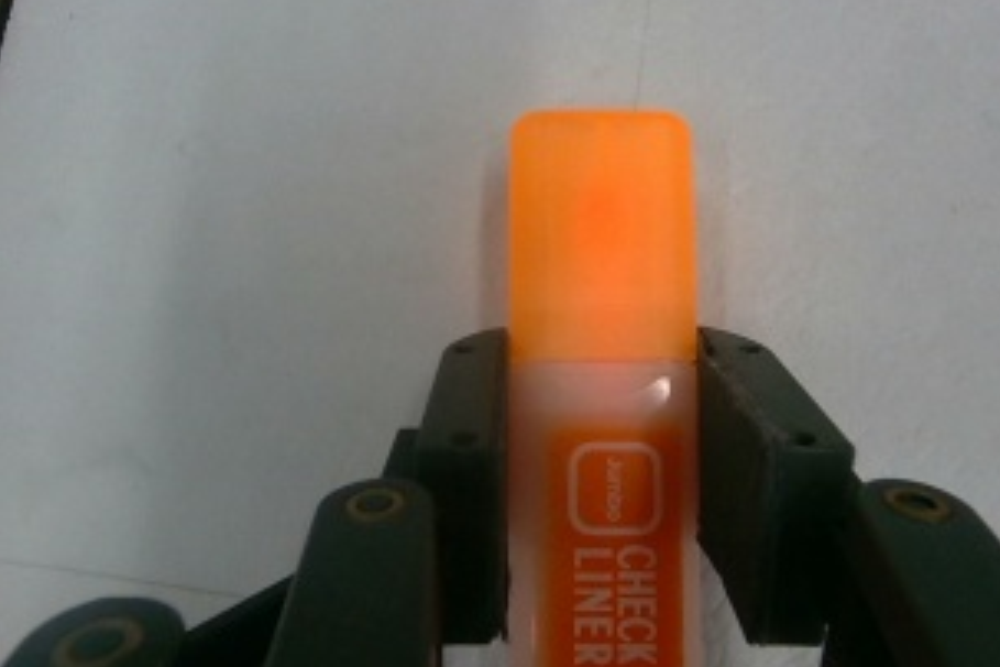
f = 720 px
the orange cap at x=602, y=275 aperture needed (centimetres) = 2.2
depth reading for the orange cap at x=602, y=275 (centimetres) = 8.5
